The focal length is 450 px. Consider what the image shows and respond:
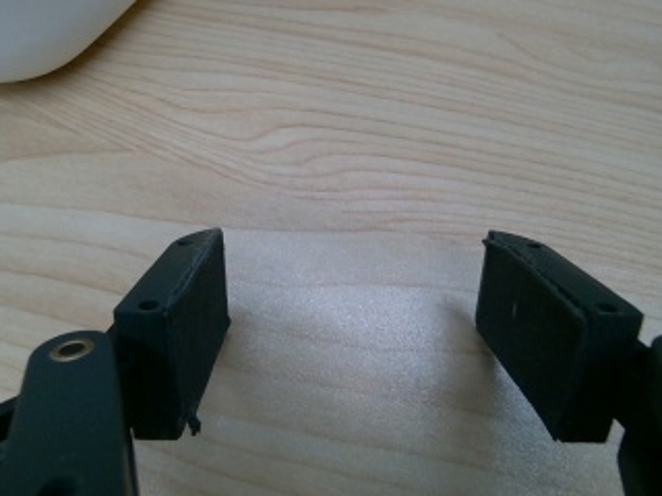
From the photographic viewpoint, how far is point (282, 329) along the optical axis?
108 mm

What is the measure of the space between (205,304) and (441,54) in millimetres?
129

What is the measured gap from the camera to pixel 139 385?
0.067 meters

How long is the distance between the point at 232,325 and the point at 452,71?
11.4cm

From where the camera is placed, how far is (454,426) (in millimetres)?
99

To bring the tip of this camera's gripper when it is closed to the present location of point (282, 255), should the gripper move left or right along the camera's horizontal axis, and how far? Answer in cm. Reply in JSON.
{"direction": "left", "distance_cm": 1.8}

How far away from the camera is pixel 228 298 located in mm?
112

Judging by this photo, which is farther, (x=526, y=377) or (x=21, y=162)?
(x=21, y=162)

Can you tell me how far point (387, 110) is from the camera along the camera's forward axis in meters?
0.146

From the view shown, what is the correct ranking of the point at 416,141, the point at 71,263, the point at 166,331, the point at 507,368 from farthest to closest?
the point at 416,141 → the point at 71,263 → the point at 507,368 → the point at 166,331

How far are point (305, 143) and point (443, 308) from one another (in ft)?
0.212

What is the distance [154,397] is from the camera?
6.8cm

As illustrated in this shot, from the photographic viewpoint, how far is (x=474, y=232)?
124 mm

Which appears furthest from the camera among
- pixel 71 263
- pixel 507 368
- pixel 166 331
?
pixel 71 263

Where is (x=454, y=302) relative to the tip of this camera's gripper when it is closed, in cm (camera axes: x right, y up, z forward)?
(2.6, -0.7, 0.1)

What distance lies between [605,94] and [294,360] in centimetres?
13.6

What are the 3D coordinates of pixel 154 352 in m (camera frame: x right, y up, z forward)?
(-0.026, -0.015, 0.065)

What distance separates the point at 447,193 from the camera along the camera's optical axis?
130mm

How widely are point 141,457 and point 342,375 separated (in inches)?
1.82

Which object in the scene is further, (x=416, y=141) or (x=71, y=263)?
(x=416, y=141)

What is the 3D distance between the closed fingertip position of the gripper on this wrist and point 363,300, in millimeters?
7

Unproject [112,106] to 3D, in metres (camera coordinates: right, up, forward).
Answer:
(-0.071, 0.046, 0.144)

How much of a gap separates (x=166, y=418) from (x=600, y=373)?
0.216 ft

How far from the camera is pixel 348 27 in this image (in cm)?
16.7

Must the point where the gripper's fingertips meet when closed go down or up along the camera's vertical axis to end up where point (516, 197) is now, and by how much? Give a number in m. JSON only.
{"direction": "up", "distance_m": 0.021}

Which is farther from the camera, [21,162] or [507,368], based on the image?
[21,162]

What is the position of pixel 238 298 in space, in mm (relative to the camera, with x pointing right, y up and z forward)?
(-23, -13, 112)
